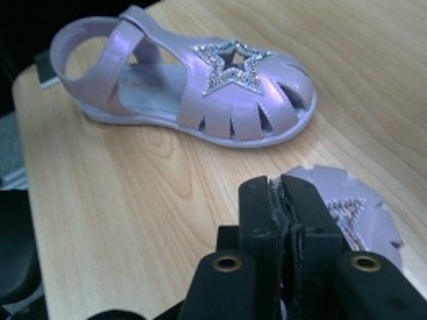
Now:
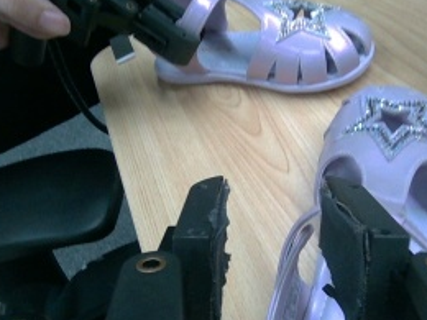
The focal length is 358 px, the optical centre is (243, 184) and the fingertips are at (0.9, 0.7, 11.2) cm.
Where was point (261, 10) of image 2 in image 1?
[187, 56]
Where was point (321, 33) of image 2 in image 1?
[253, 88]
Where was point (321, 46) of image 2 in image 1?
[254, 102]
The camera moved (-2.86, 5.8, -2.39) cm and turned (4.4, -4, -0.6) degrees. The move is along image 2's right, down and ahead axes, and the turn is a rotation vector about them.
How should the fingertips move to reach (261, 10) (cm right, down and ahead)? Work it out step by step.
In image 1: (187, 56)
Lens distortion: small
With the camera's turn undone = (187, 56) rotated by (-4.4, 4, 0.6) degrees = (215, 87)
Parallax in y = 87 − 10 = 77 px
Pixels from centre = 87 − 184 = -97 px
Depth = (focal length × move down − pixels from centre × move ahead) ÷ parallax = (358 × 5.8 − (-97) × (-2.39)) ÷ 77 = (2076.4 − 231.83) ÷ 77 = 1844.57 ÷ 77 = 24.0 cm
Right of the camera = (x − centre x) × depth ÷ focal length = (261 − 243) × 24.0 ÷ 358 = 1.2 cm
Down from the camera = (y − centre y) × depth ÷ focal length = (10 − 184) × 24.0 ÷ 358 = -11.7 cm
Offset = (right, down, depth) − fingertips = (1.2, -11.7, 24.0) − (0.9, 0.7, 11.2) = (0.3, -12.4, 12.8) cm
If I closed now, would that point be between the fingertips? no
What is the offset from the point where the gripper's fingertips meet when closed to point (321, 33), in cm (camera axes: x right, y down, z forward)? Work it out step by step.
In image 1: (253, 88)
Lens distortion: small
With the camera's turn undone = (253, 88) rotated by (-4.4, 4, 0.6) degrees = (279, 117)
Parallax in y = 117 − 33 = 84 px
Pixels from centre = 117 − 184 = -67 px
Depth = (focal length × move down − pixels from centre × move ahead) ÷ parallax = (358 × 5.8 − (-67) × (-2.39)) ÷ 84 = (2076.4 − 160.13) ÷ 84 = 1916.27 ÷ 84 = 22.8 cm
Right of the camera = (x − centre x) × depth ÷ focal length = (321 − 243) × 22.8 ÷ 358 = 5.0 cm
Down from the camera = (y − centre y) × depth ÷ focal length = (33 − 184) × 22.8 ÷ 358 = -9.6 cm
Offset = (right, down, depth) − fingertips = (5.0, -9.6, 22.8) − (0.9, 0.7, 11.2) = (4.1, -10.3, 11.6) cm
If I closed now, would that point be between the fingertips? no
